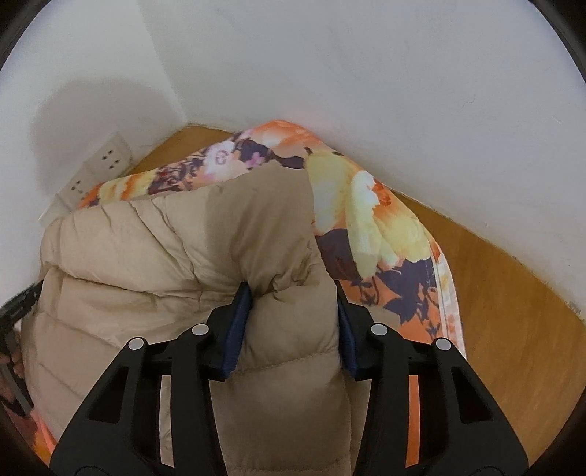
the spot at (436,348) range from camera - 6.1 cm.
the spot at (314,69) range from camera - 16.5 cm.
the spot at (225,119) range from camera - 32.2 cm.
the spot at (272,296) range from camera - 10.3 cm.
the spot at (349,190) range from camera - 15.9 cm.
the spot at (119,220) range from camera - 13.3 cm.
